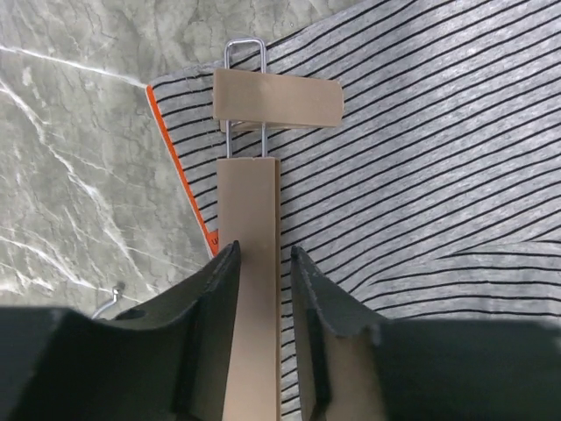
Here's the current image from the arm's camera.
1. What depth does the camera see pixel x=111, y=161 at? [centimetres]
approximately 17.2 cm
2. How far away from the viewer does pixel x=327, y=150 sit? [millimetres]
approximately 160 mm
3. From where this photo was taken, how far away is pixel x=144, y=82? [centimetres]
approximately 16.7 cm
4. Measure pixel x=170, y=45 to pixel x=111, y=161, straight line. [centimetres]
approximately 6.4 cm
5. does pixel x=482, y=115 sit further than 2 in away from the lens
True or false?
true
